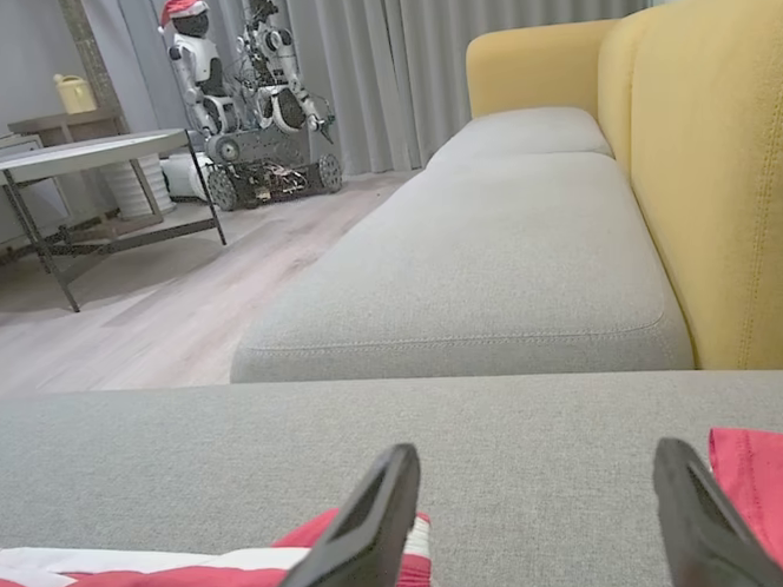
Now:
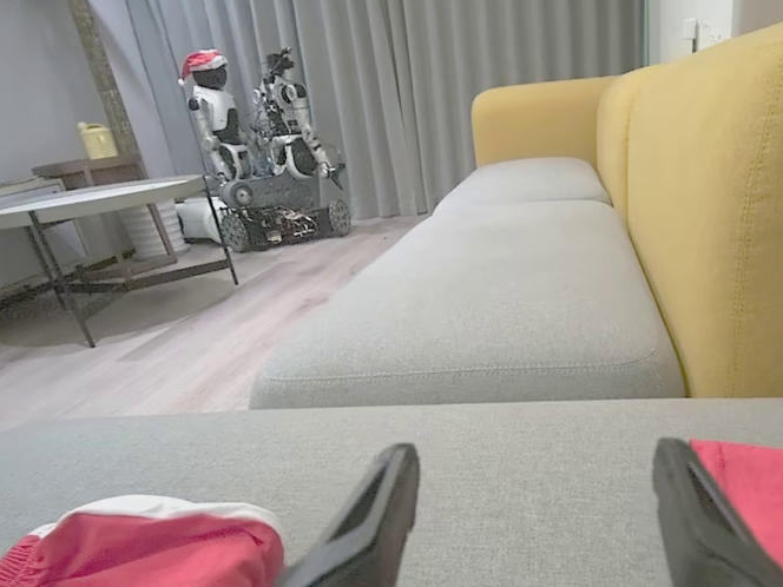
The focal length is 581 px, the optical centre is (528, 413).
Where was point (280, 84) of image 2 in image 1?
[264, 30]
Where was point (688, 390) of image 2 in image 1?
[697, 360]
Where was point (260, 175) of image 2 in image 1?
[246, 128]
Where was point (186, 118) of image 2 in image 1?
[168, 68]
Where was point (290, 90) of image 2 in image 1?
[275, 37]
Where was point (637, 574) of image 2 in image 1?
[650, 582]
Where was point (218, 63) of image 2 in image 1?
[199, 8]
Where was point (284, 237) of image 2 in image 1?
[273, 194]
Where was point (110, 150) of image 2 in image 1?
[88, 103]
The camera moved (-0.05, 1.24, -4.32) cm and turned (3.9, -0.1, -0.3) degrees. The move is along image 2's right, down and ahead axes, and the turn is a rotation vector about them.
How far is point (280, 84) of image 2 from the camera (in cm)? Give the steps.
Same point in image 1: (264, 30)
Lens distortion: small
Without the rotation = (264, 30) rotated by (-3.9, 0.1, 0.3) degrees = (278, 83)
Disparity in x = 278 - 280 = -2 px, too small to triangulate
Estimated depth: about 311.8 cm
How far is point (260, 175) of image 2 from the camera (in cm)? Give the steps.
Same point in image 1: (246, 128)
Lens distortion: small
Without the rotation = (246, 128) rotated by (-3.9, 0.1, 0.3) degrees = (257, 174)
Disparity in x = 257 - 260 = -3 px, too small to triangulate
Estimated depth: about 330.9 cm
